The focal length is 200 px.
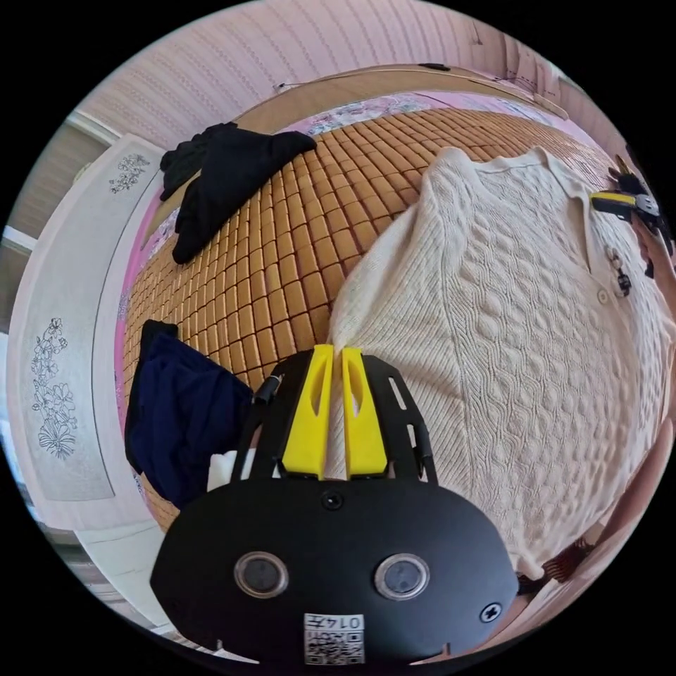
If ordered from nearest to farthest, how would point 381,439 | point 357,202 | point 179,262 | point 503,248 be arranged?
point 381,439 < point 503,248 < point 357,202 < point 179,262

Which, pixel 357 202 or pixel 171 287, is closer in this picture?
pixel 357 202

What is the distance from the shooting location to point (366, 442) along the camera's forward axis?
6.7cm

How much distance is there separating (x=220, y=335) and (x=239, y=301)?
0.172 feet

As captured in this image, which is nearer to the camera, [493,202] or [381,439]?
[381,439]

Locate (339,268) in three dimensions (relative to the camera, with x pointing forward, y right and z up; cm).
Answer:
(19.1, -0.1, 7.7)

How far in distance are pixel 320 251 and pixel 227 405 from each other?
0.640ft

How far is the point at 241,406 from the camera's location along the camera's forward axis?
19.3 centimetres

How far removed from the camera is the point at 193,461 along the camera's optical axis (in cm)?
18.3

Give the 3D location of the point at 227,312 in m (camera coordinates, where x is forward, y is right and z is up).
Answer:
(0.233, -0.148, 0.043)

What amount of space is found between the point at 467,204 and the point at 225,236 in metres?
0.350

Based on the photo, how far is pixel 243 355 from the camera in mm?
215

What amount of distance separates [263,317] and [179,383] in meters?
0.143

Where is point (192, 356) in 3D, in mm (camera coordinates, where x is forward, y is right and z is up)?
(232, -208, -16)

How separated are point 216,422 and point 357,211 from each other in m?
0.283

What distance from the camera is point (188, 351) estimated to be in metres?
0.238

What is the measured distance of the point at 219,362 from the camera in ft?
0.744

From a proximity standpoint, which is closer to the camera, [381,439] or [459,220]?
[381,439]

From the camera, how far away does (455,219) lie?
0.509 feet

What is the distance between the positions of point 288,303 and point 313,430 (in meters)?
0.160

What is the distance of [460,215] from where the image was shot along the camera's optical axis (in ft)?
0.508

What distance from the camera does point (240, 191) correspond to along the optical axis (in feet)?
0.811

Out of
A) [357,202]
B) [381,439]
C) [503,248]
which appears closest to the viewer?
[381,439]
